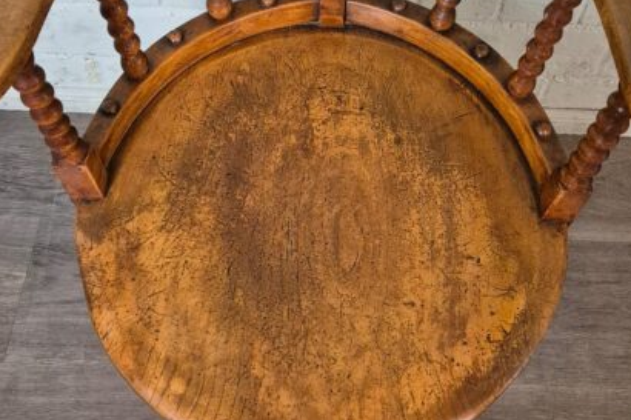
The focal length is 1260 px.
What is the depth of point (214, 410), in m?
0.96
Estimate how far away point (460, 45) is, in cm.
114.0
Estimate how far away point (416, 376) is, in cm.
98.0
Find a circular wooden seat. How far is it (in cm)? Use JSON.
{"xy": [317, 253], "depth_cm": 104.0}
